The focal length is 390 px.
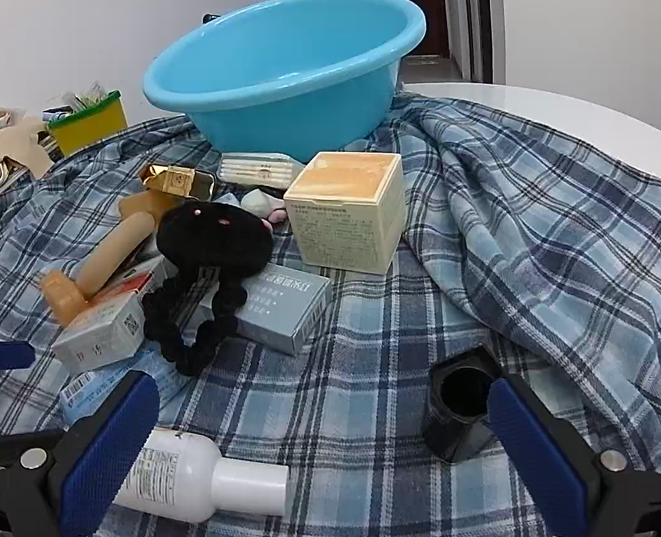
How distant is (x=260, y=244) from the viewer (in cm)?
21.2

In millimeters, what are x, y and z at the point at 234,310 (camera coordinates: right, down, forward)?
(-51, 22, 204)

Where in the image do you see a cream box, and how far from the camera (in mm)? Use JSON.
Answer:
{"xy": [349, 218], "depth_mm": 221}

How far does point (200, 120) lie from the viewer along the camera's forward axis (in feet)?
1.07

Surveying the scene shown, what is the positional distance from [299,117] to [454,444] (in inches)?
10.88

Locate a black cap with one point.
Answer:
[457,409]

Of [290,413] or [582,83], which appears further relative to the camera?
[582,83]

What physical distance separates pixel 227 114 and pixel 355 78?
0.11 meters

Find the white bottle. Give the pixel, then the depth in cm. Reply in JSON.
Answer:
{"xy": [202, 479], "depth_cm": 12.9}

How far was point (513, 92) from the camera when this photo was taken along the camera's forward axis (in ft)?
1.65

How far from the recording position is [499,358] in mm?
184

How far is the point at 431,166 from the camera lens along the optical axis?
316 millimetres

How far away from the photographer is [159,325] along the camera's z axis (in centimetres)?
19.8

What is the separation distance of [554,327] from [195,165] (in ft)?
1.32

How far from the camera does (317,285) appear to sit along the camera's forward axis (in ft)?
0.72

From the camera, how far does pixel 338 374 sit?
0.19 m

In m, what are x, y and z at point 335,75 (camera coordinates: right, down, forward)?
(0.004, -0.145, 0.270)

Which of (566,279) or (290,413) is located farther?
(566,279)

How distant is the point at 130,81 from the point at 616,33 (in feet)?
6.13

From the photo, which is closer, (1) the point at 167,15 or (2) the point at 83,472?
(2) the point at 83,472

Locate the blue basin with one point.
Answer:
(285, 71)

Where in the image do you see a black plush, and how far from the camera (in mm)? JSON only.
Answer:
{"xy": [214, 243], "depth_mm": 200}
